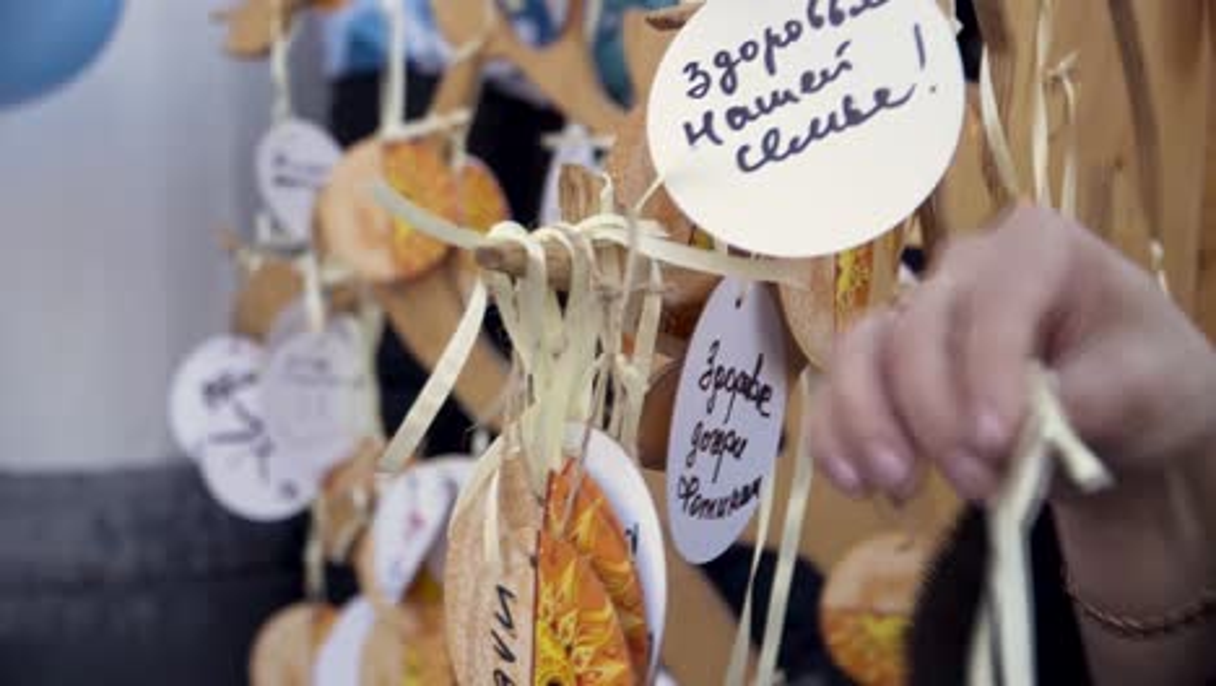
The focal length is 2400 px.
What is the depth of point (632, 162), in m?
0.668
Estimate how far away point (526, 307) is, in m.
0.622
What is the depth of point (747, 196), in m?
0.612
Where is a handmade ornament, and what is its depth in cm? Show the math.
Location: (726, 419)
Edges: (700, 562), (749, 284)
Size in pixels = sqrt((749 - 700)**2 + (562 - 284)**2) = 282 px
Real size ~ 7.8 cm
Depth = focal length * real size / size in pixels = 2400 * 7.8 / 282 = 66.4 cm
